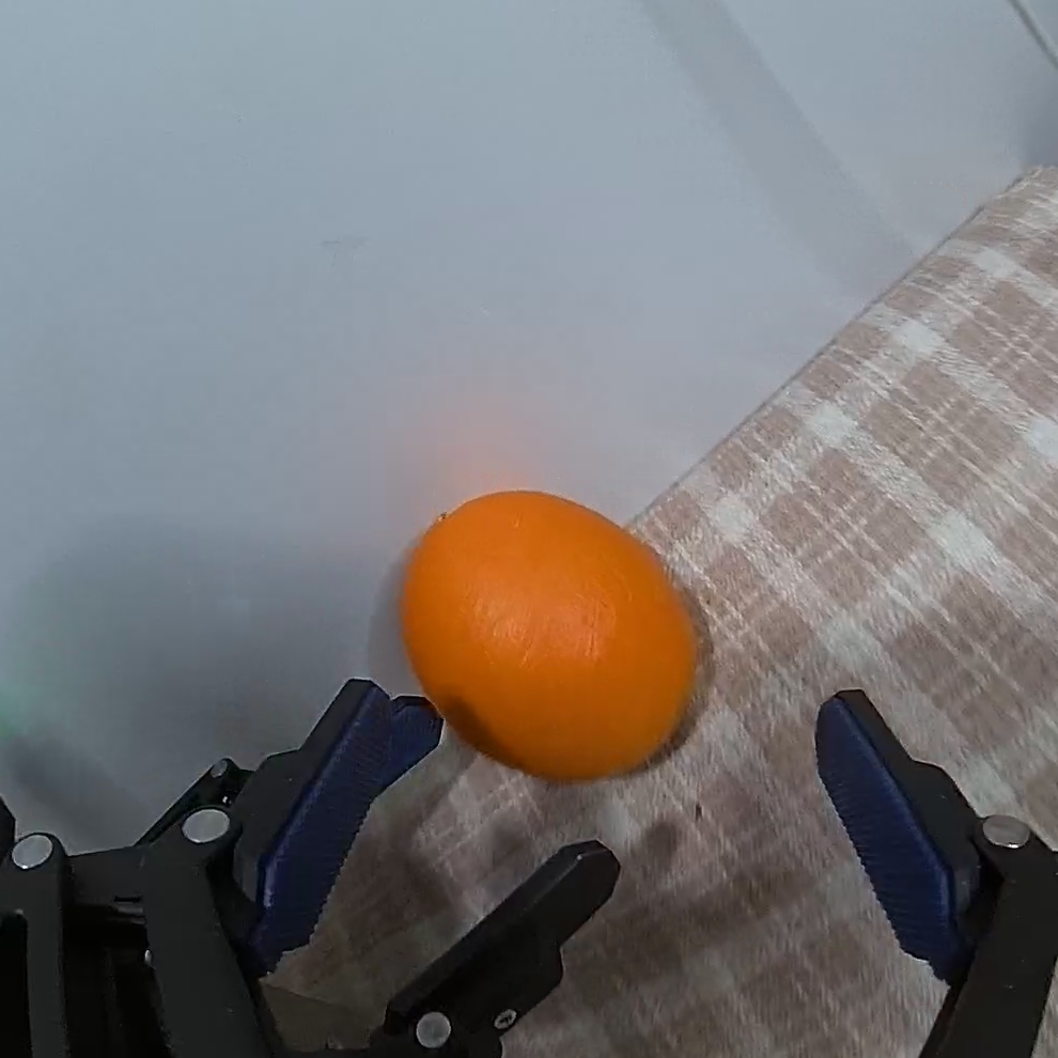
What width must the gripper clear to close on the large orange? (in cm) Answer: About 7.3 centimeters, judging by the image.
